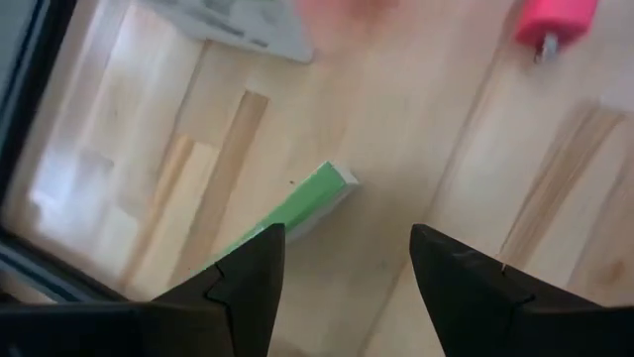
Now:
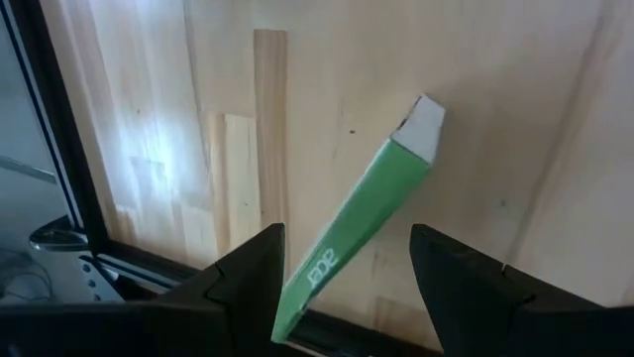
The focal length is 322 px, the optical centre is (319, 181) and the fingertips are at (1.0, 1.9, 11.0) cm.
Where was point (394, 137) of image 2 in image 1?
[329, 161]
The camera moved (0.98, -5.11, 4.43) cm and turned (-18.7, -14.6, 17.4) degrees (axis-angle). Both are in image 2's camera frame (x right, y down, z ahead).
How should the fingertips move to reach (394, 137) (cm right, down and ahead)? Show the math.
Match in image 1: (329, 161)
Lens distortion: small
With the camera's turn undone = (329, 161) rotated by (18.7, 14.6, -17.4) degrees = (393, 31)
Shift in y = 31 - 137 = -106 px
Pixels from centre = 31 - 181 = -150 px
Depth = (focal length * move down - pixels from centre * move ahead) / shift = (322 * (-5.11) - (-150) * 4.43) / (-106) = (-1645.42 - (-664.5)) / (-106) = -980.92 / (-106) = 9.3 cm
Right of the camera = (x - centre x) * depth / focal length = (394 - 319) * 9.3 / 322 = 2.2 cm
Down from the camera = (y - centre y) * depth / focal length = (137 - 181) * 9.3 / 322 = -1.3 cm
Offset = (right, down, depth) - fingertips = (2.2, -1.3, 9.3) - (1.0, 1.9, 11.0) = (1.2, -3.2, -1.7) cm
Between the fingers? no
